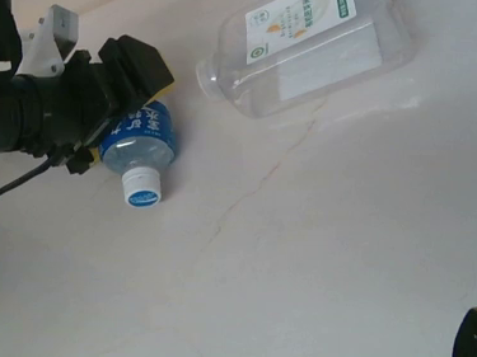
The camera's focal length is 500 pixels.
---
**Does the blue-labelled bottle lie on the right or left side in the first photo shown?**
left

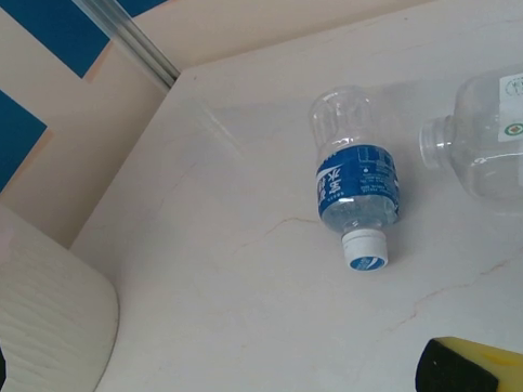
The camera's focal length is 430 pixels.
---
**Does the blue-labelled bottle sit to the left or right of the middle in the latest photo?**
right

